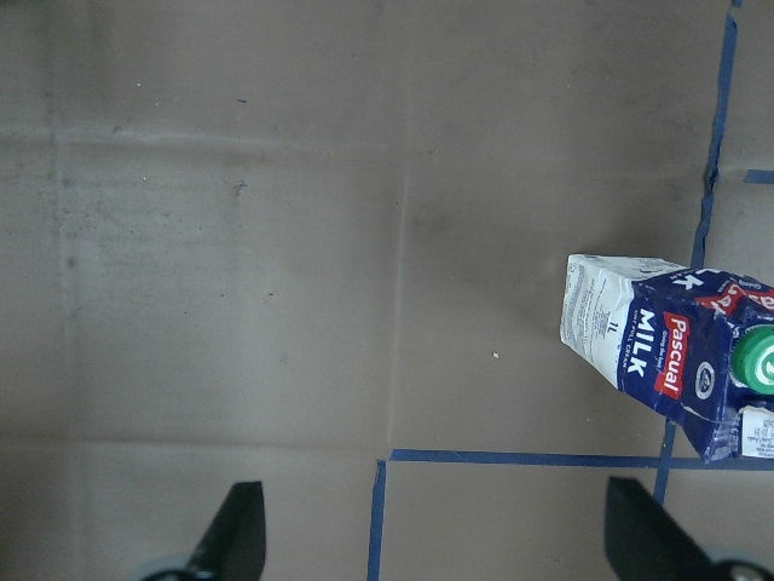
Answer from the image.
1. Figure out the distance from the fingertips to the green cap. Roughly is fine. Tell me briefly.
The distance from the fingertips to the green cap is 7 inches.
